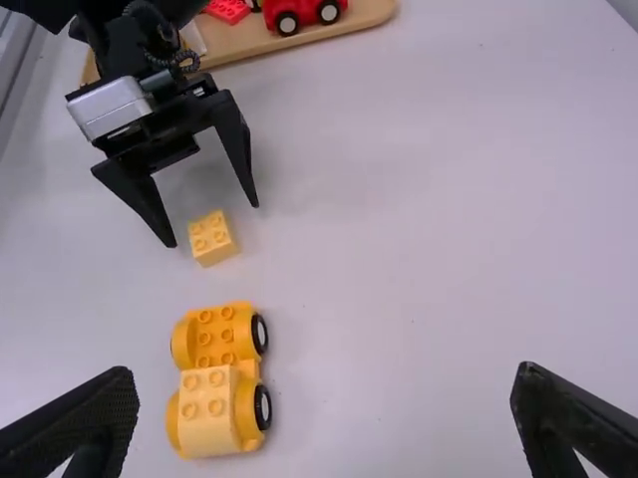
Q1. Tell me how far the end effector's fingertips are from the black-rimmed wheel @ (x=262, y=395).
A1. 164 mm.

Q2. How far forward of the tool tip is the studded yellow block @ (x=213, y=244), along the tool axis?
A2. 205 mm.

Q3. How far left or right should I steer the arm to line up with the red toy car @ (x=284, y=15)?
A3. Left 42 mm.

Q4. Does the studded yellow block @ (x=213, y=244) lie left or right of the jaws?
A4. Left.

Q5. Looking at this photo, what's the depth of the red toy car @ (x=284, y=15)?
A5. 425 mm.

